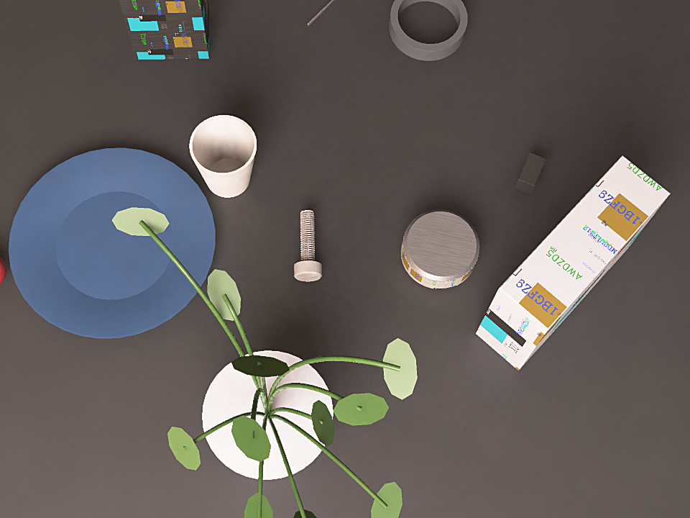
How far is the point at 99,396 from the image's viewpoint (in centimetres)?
116.5

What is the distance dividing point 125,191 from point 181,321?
16.9 centimetres

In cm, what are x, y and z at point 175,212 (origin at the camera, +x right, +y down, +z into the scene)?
(-19.2, -5.2, 123.4)

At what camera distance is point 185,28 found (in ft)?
4.100

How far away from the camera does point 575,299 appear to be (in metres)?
1.064

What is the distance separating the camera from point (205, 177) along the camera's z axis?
1198 millimetres

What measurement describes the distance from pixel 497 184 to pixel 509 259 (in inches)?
3.66

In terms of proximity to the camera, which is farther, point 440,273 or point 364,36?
point 364,36

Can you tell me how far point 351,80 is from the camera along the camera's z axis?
51.58 inches

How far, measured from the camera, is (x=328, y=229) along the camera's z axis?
1.241 metres

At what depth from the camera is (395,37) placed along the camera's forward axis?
4.317 ft

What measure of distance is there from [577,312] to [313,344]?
0.974 ft

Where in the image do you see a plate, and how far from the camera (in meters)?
(103, 260), 1.215 meters

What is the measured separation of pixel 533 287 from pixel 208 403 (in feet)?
1.096

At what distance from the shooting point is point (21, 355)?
1178mm

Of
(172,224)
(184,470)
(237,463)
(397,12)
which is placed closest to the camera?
(237,463)

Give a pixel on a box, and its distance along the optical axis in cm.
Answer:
[570, 262], 107.2 cm

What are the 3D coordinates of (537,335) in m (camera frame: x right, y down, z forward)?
(0.190, 0.075, 1.077)

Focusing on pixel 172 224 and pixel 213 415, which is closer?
pixel 213 415
